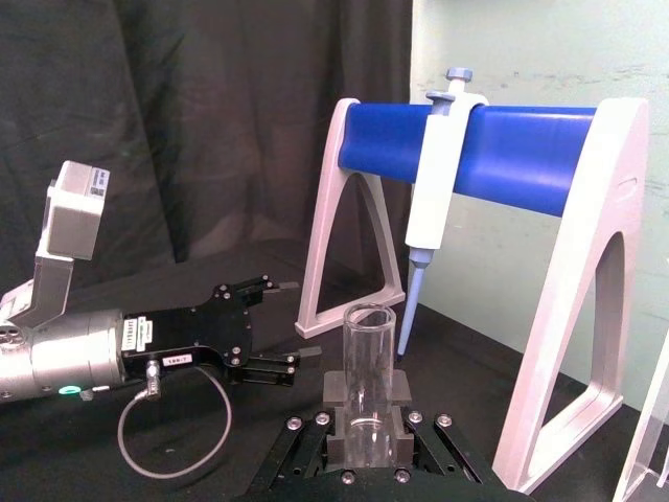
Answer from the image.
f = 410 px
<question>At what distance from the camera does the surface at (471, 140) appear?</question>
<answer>31.9cm</answer>
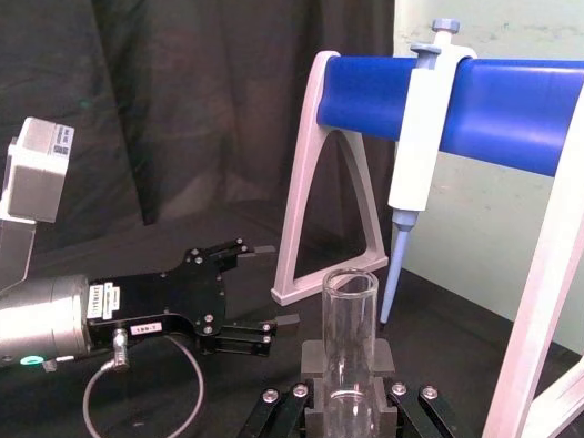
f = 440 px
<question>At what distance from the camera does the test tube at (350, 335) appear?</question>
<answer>14.3cm</answer>
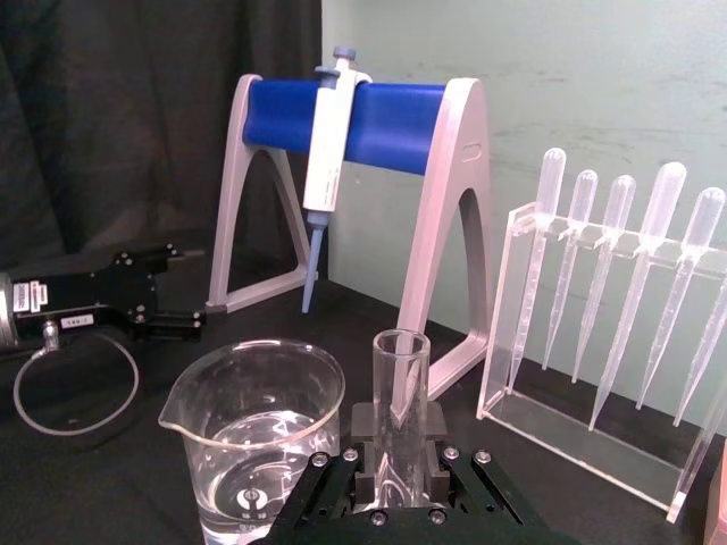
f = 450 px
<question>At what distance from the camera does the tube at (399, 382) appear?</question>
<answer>13.6cm</answer>
